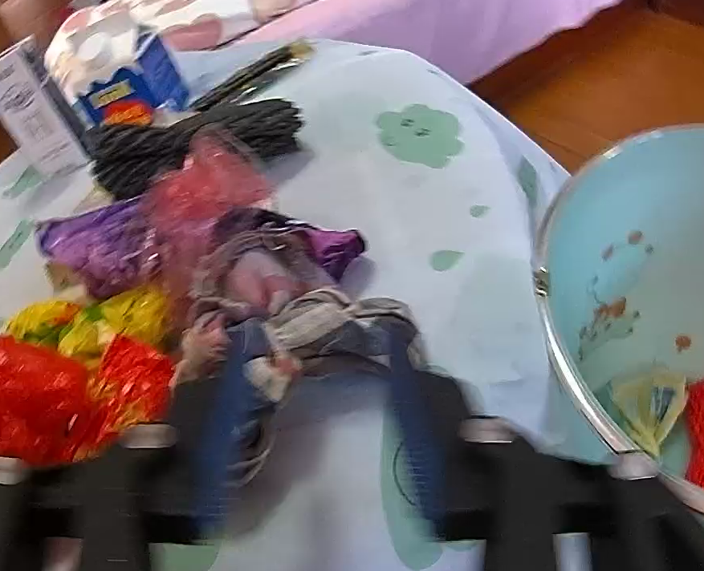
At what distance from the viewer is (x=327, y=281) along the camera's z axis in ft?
0.625

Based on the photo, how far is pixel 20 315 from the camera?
0.227 metres

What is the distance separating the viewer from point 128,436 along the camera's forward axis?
80 millimetres

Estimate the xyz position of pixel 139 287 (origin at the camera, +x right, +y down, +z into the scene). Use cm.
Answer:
(-9.5, 0.3, 20.9)

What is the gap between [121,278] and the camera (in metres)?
0.206

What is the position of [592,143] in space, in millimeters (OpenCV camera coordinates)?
(609, -332, 1100)

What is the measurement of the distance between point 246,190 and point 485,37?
1148 millimetres

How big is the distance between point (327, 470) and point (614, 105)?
4.459ft

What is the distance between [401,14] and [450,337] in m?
1.001

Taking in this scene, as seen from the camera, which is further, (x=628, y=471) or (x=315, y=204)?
(x=315, y=204)

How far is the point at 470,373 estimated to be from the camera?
0.544ft

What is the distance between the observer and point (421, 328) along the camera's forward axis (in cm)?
18.2

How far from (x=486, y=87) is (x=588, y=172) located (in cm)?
112.0

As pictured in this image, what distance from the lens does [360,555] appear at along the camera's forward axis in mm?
136

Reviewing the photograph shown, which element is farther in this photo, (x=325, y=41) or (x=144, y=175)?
(x=325, y=41)

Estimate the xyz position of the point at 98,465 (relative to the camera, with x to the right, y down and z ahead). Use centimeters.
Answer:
(-4.1, 3.2, 7.2)

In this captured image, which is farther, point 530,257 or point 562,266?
point 562,266

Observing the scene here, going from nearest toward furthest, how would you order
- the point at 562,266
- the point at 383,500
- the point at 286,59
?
the point at 383,500
the point at 562,266
the point at 286,59

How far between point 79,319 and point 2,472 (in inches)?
6.10

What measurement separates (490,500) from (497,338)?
4.11 inches

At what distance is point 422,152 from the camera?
0.824ft

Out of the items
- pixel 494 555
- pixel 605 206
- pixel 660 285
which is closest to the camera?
pixel 494 555

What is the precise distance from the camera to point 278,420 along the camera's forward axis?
0.173 m
